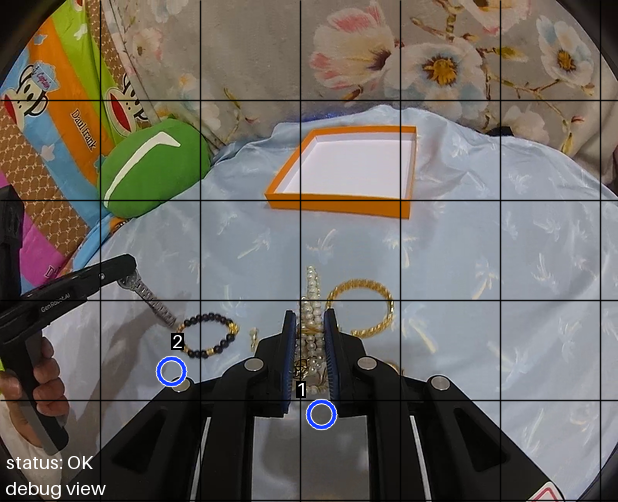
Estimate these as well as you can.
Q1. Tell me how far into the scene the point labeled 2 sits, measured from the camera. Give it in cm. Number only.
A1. 18.9

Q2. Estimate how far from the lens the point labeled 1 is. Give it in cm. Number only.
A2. 14.5

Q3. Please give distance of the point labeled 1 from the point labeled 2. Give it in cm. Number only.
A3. 15.2

